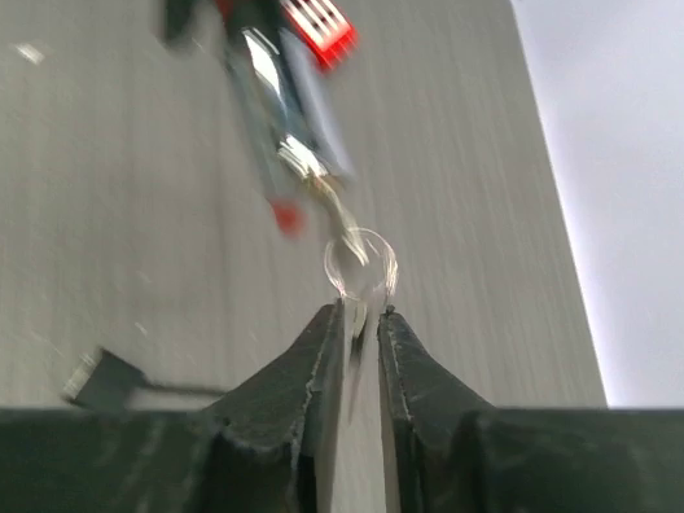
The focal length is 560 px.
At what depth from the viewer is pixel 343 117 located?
0.536 m

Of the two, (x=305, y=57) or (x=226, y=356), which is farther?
(x=226, y=356)

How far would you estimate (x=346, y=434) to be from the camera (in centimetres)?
42.9

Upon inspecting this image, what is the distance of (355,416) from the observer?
0.438m

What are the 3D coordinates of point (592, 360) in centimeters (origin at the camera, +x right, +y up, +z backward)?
(30.0, -12.5, -65.2)

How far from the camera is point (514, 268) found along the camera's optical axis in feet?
2.034

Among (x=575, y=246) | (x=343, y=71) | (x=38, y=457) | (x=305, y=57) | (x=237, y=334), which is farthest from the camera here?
(x=575, y=246)

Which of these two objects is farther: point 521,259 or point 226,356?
point 521,259

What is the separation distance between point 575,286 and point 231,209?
45.6cm

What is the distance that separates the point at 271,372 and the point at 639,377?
2.178 feet

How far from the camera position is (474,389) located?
1.718 ft

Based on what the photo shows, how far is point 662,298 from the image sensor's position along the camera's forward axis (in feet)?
2.052

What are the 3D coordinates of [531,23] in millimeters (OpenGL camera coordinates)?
(280, 342, -807)

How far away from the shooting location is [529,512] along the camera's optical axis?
3.0 cm

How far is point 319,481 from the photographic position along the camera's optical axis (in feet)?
0.278

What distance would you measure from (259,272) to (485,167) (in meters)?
0.335

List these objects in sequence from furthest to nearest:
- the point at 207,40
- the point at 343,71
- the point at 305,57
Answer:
1. the point at 343,71
2. the point at 207,40
3. the point at 305,57

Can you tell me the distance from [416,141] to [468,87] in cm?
14.6

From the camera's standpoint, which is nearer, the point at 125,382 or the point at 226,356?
the point at 125,382

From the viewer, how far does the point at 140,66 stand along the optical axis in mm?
426

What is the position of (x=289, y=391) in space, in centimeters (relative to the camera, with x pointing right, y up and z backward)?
(-0.8, -2.1, -8.9)

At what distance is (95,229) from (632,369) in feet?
1.956

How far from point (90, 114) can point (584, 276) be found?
1.923 ft
